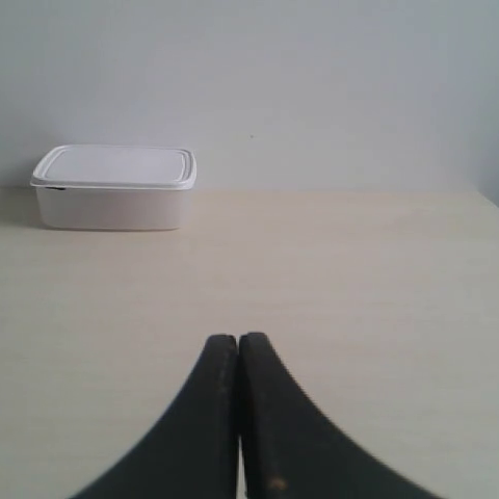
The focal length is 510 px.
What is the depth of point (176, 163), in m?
0.642
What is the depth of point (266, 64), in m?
0.643
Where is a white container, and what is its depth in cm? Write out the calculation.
Location: (102, 187)
Opposite edges: (32, 185), (190, 190)
Apparent size = √((190 − 32)² + (190 − 185)²) = 158 px
Real size ≈ 17.6 cm
Depth = focal length × real size / apparent size = 510 × 17.6 / 158 = 56.8 cm
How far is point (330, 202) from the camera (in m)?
0.708
